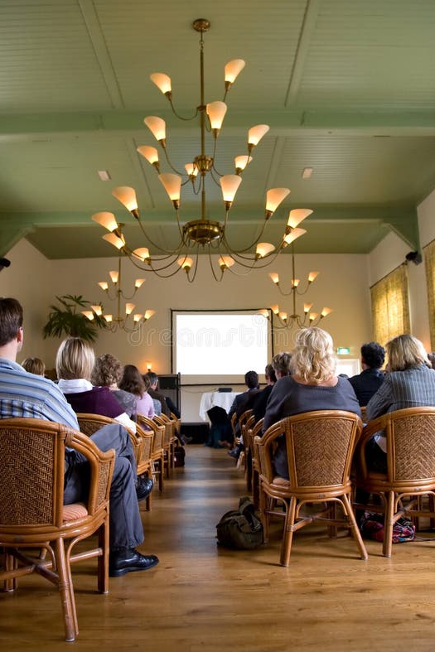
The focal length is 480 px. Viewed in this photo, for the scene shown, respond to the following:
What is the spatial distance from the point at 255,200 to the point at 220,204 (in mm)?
626

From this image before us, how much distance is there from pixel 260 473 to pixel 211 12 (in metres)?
3.72

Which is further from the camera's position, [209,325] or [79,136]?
[209,325]

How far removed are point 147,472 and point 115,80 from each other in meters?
3.86

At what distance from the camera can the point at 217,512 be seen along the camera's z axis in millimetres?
3470

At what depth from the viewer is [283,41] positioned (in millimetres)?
4386

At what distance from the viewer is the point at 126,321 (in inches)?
439

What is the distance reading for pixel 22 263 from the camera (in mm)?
9530

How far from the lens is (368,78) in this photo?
4957mm

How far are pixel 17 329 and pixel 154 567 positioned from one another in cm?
132

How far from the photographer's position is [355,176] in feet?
23.8

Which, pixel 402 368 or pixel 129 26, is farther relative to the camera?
pixel 129 26

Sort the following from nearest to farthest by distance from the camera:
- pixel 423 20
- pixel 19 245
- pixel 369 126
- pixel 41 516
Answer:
pixel 41 516 → pixel 423 20 → pixel 369 126 → pixel 19 245

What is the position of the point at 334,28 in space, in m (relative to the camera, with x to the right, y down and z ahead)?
(1.02, -2.60, 4.22)

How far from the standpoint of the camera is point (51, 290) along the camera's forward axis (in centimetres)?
1107

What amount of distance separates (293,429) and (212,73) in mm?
3978

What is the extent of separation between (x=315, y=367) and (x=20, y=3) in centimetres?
382

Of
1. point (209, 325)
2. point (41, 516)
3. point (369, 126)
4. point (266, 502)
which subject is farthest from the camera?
point (209, 325)

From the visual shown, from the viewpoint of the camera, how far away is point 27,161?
671 centimetres

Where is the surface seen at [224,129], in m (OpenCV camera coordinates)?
(0.08, -2.25, 5.53)

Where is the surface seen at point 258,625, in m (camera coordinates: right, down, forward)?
(0.14, 1.05, 1.67)

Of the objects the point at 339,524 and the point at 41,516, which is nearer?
the point at 41,516

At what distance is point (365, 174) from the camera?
23.6 ft
